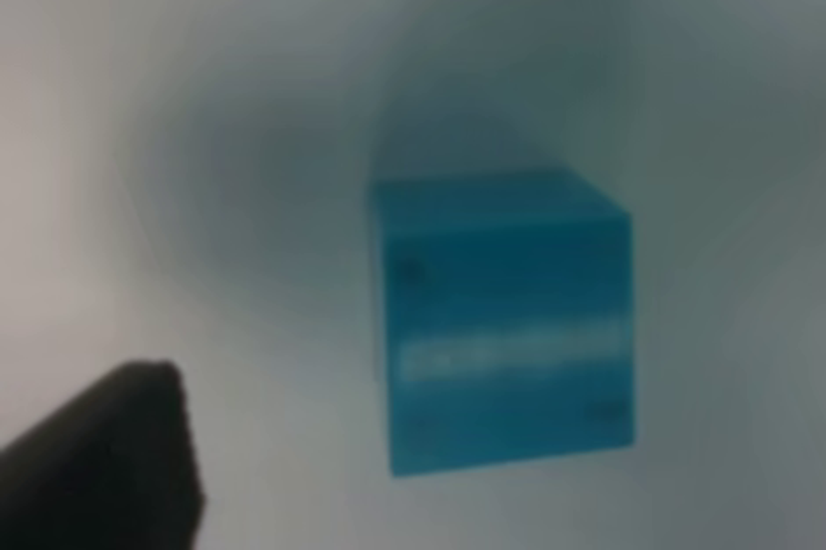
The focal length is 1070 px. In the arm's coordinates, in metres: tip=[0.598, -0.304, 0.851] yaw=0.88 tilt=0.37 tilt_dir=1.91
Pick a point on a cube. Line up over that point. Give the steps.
Cube: at (505, 278)
Where the gripper would land: (523, 313)
Offset right in the picture ≈ -0.003 m
Offset up in the picture ≈ 0.005 m
Picture right, in the arm's axes = (cos(yaw), sin(yaw)) = (cos(0.88), sin(0.88)) = (0.637, 0.771)
Picture up, in the arm's axes = (-sin(yaw), cos(yaw)) = (-0.771, 0.637)
Move = offset right * picture right + offset up * picture up = -0.003 * (0.637, 0.771) + 0.005 * (-0.771, 0.637) = (-0.006, 0.001) m
Goal = tip + move = (0.598, -0.304) + (-0.006, 0.001) = (0.592, -0.303) m
Distance to move = sqrt((-0.006)^2 + 0.001^2) = 0.006 m
Lined up to begin with (within 0.02 m)? 0.006 < 0.02, so yes
